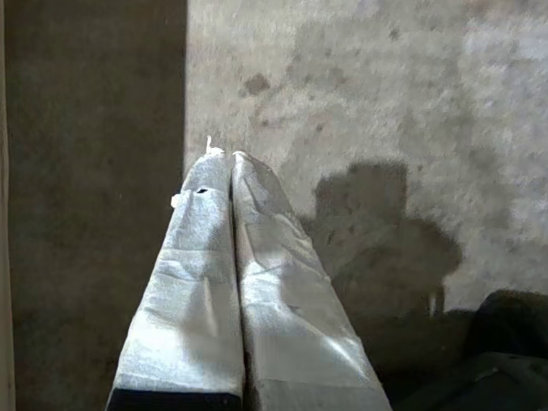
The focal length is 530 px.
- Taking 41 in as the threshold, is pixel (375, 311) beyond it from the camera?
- No.
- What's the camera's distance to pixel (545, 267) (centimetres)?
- 60 cm.
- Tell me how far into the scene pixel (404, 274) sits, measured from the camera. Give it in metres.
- 0.58 m.
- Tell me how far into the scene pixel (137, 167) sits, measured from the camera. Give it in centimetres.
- 51 cm.
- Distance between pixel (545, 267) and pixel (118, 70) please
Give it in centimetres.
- 48 cm.
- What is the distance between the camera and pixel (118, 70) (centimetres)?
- 49 cm.
